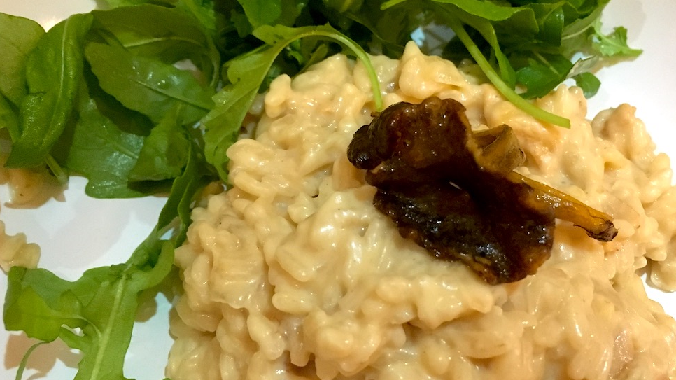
Where along the depth axis is point <672, 208>, counting from the camera, in centimetres? Roughly is fine.
Answer: 26
Checking: how far is the dark caramelized mushroom near <465, 190> from my camera right now, in centimetres? Roughly is fine.
Answer: 22
From where this photo was taken, how far away is the arugula leaf near <49, 89>, in centimetres? Roughly is fine.
Answer: 24
I'd like the distance from the camera to point <480, 120>. Use centimetres. Roughly is fine.
Answer: 25
